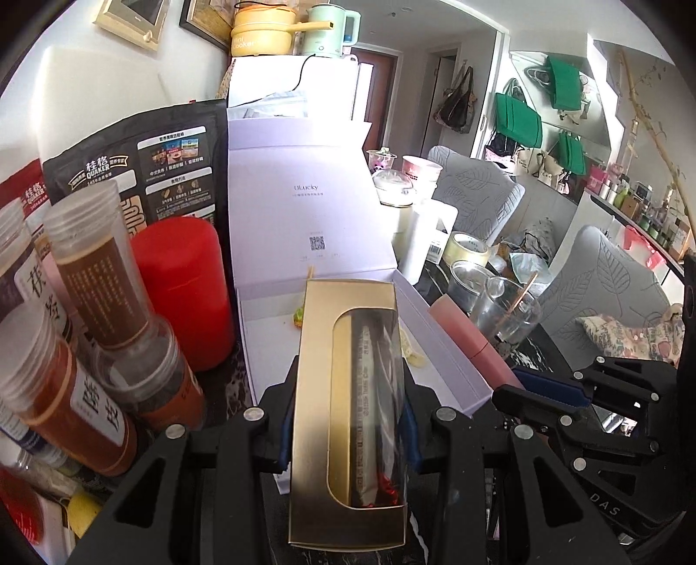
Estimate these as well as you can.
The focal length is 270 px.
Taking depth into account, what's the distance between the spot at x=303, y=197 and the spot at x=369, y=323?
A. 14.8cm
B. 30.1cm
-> B. 30.1cm
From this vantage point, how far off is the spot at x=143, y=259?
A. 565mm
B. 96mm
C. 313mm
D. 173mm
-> D. 173mm
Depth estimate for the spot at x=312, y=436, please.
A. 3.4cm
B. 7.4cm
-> B. 7.4cm
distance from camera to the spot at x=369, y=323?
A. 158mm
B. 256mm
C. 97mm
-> C. 97mm
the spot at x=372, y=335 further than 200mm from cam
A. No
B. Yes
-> A. No
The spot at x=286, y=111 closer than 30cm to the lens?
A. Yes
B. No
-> B. No
